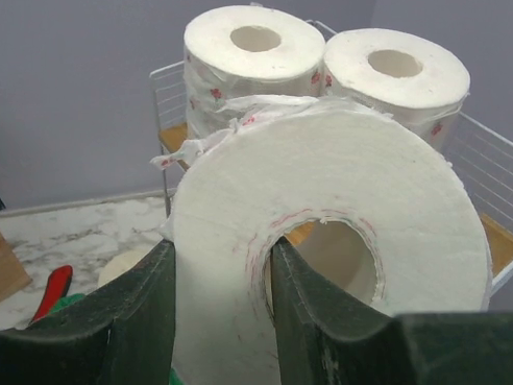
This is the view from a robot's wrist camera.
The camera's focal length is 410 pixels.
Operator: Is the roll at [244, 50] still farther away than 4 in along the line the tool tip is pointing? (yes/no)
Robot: yes
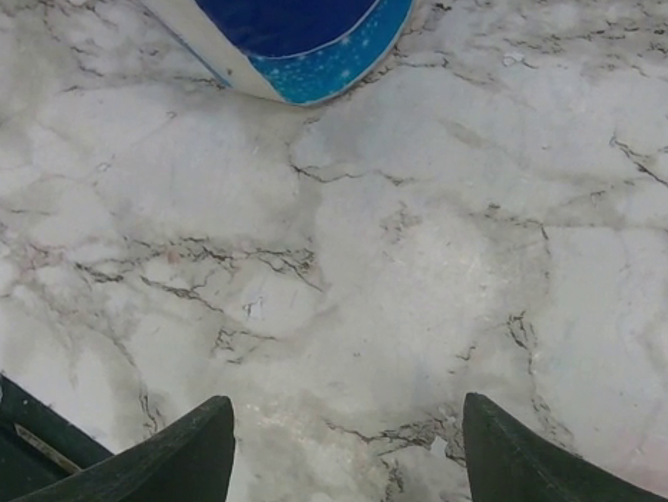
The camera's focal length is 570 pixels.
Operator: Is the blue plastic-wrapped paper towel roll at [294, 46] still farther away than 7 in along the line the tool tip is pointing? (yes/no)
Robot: no
